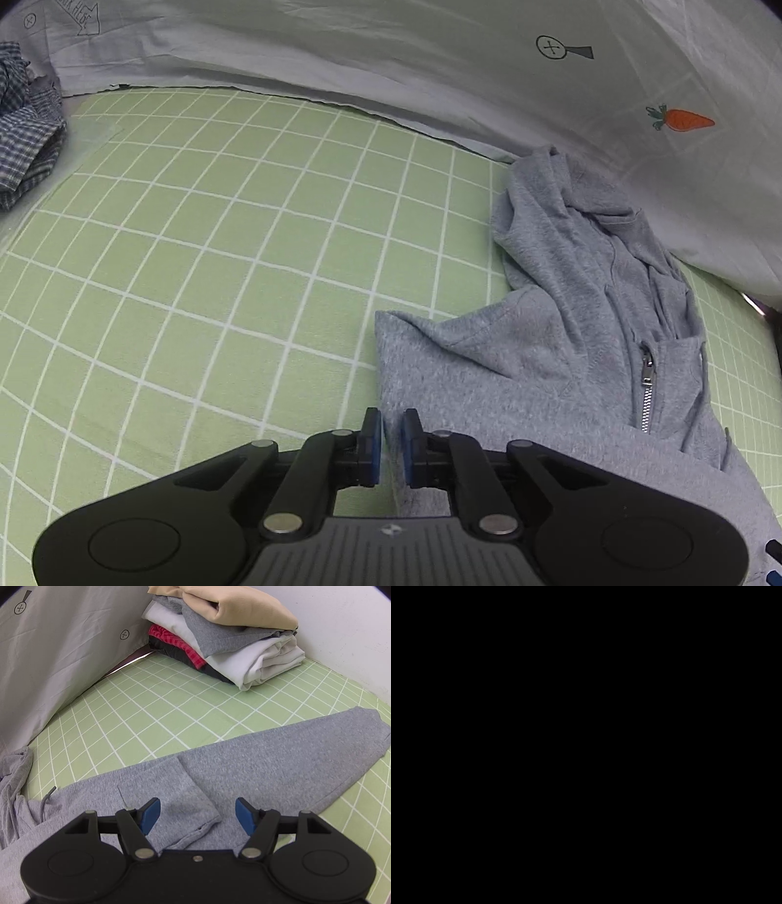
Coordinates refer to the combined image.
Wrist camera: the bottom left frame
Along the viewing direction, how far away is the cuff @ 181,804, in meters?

0.180 m

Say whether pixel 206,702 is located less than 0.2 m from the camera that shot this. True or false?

false

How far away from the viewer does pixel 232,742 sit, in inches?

8.7 in

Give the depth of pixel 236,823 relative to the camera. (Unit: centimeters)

16.3 cm

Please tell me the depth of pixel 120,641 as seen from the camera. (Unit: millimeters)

348 mm

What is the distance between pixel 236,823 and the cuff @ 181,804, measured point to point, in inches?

2.3 in

